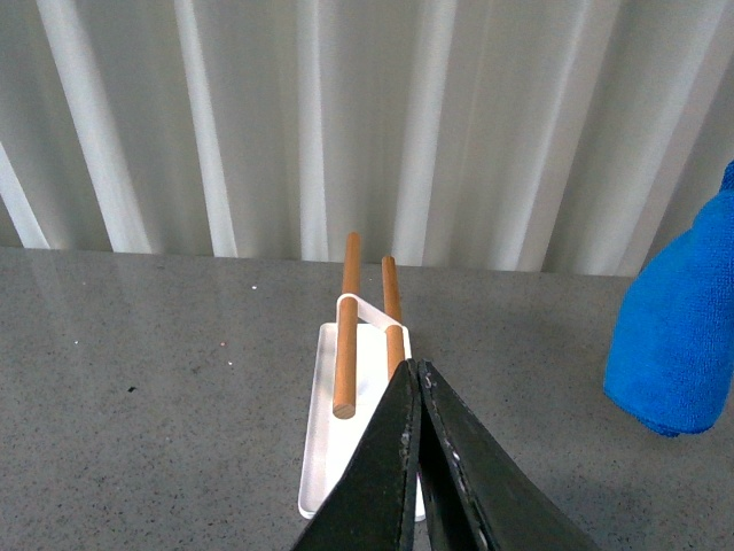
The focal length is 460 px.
the spot at (129,473) depth (from camera): 38.8cm
white tray position in the image: (323,449)
the spot at (125,320) depth estimate: 57.0cm
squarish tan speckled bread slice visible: False
